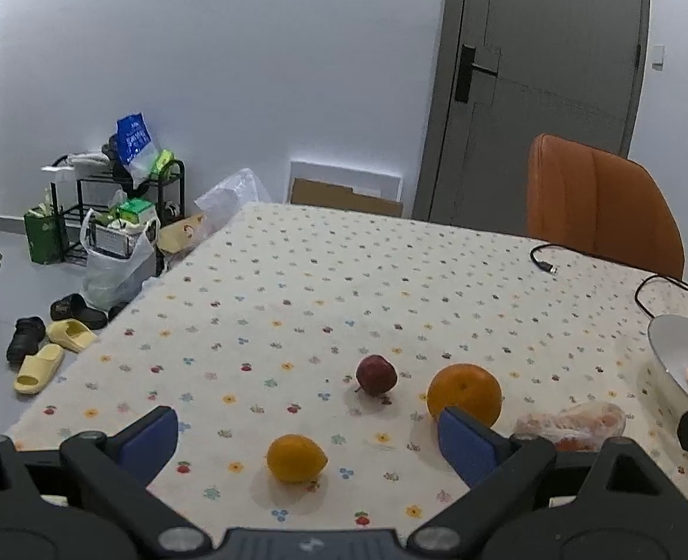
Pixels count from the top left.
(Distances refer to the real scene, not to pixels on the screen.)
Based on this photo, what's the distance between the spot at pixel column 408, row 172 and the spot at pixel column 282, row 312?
1.488 m
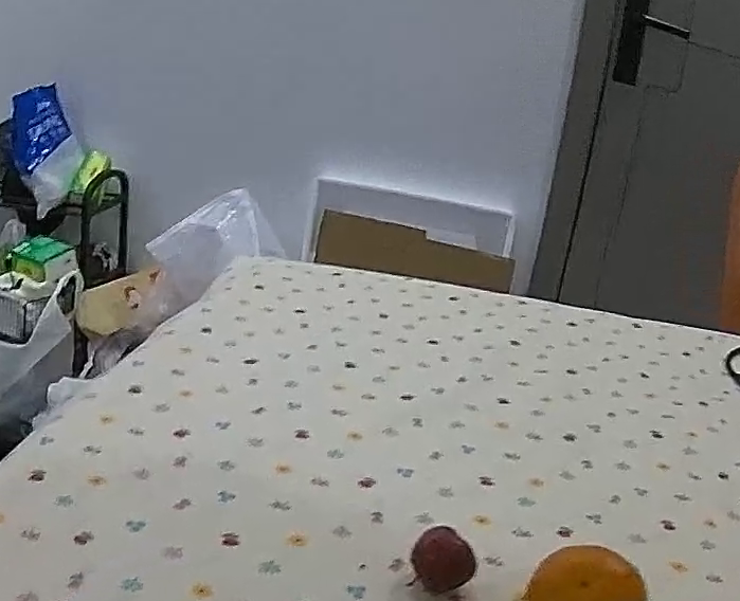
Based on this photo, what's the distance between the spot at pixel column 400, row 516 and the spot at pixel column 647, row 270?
1.568 m
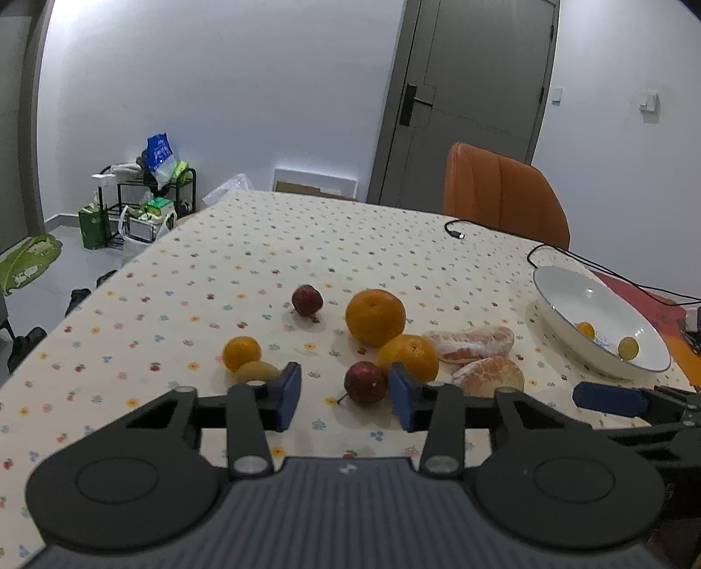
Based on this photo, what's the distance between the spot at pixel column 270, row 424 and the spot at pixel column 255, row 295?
0.185 m
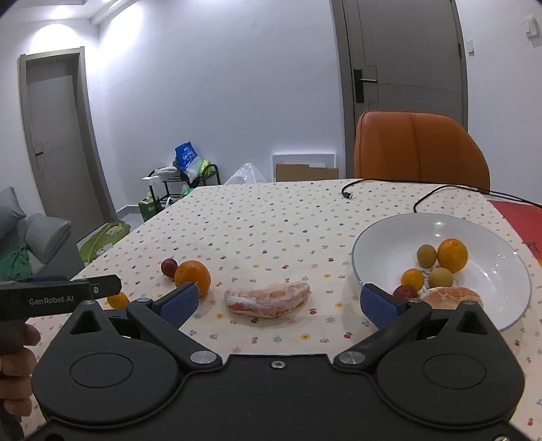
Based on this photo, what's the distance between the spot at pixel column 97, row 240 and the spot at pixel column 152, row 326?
2.625 m
